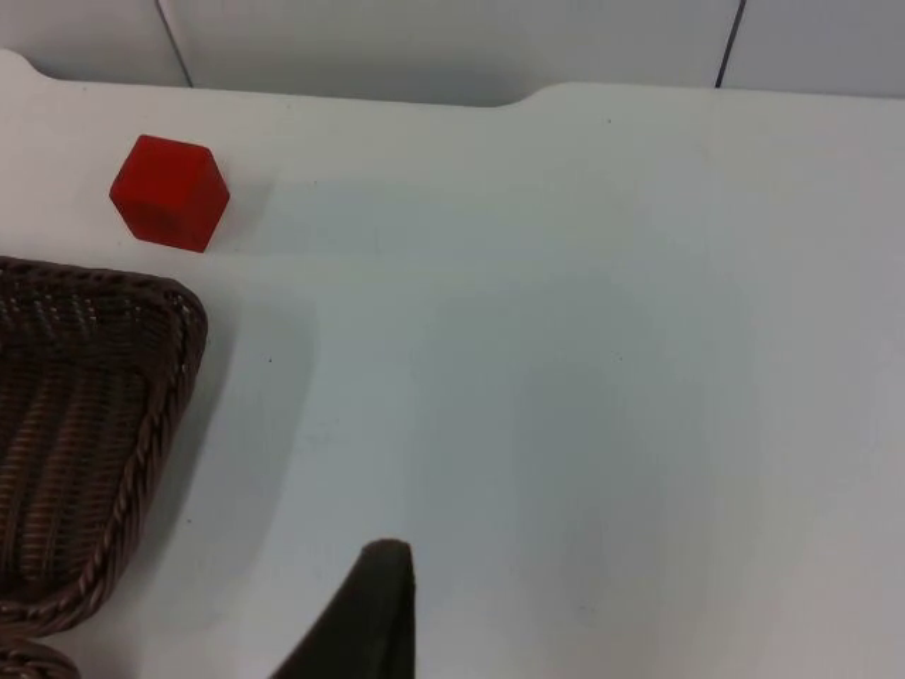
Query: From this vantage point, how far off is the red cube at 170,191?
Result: 0.530 m
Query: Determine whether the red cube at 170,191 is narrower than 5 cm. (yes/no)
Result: no
